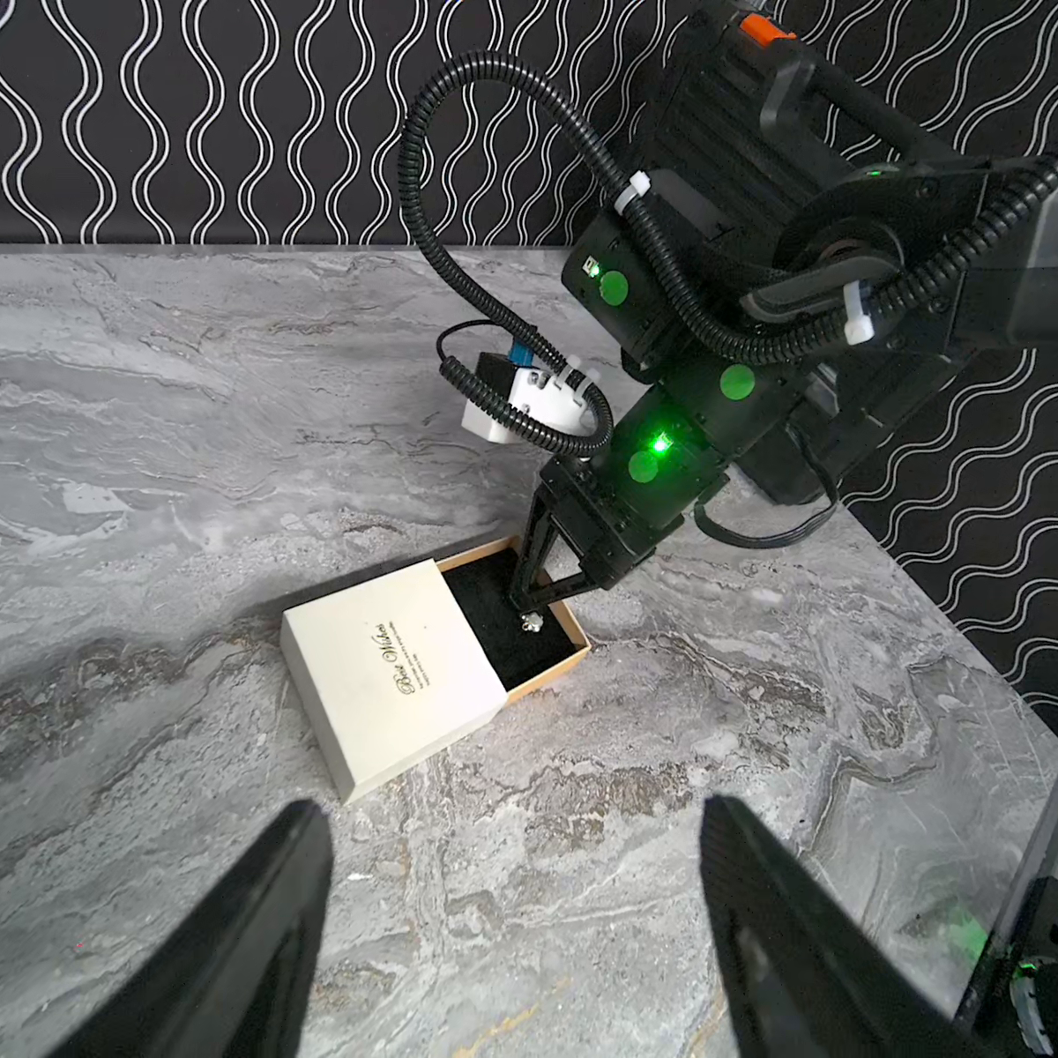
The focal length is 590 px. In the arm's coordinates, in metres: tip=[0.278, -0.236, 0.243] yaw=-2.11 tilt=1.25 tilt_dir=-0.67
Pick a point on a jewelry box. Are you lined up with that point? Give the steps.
Jewelry box: at (391, 673)
Going straight down, the gripper lands at: (316, 997)
Offset right in the image ~ 0.005 m
Offset up in the image ~ 0.123 m
Image right, in the arm's axes = (cos(yaw), sin(yaw)) = (cos(-2.11), sin(-2.11)) = (-0.513, -0.858)
Image up, in the arm's axes = (-sin(yaw), cos(yaw)) = (0.858, -0.513)
Move = offset right * image right + offset up * image up = 0.005 * (-0.513, -0.858) + 0.123 * (0.858, -0.513) = (0.103, -0.067) m
Goal = tip + move = (0.278, -0.236) + (0.103, -0.067) = (0.381, -0.303) m
Length of the move = sqrt(0.103**2 + (-0.067)**2) = 0.123 m
Lined up (within 0.02 m)? 0.123 >= 0.02, so no
